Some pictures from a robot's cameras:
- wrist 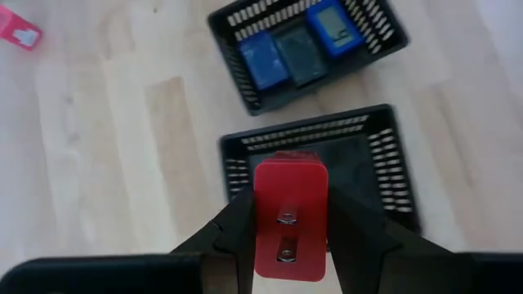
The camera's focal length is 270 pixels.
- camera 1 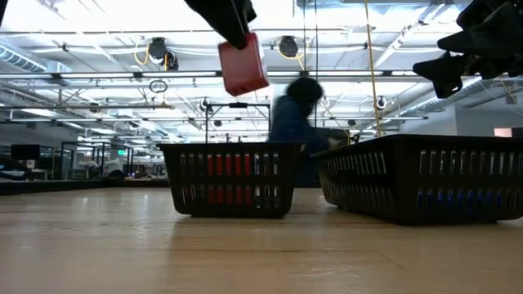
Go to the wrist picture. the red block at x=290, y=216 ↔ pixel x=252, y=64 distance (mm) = 217
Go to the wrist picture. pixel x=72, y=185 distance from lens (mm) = 310
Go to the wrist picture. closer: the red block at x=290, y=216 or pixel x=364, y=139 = red block at x=290, y=216
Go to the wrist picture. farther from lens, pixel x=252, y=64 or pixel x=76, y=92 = pixel x=76, y=92
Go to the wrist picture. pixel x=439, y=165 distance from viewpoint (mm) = 261
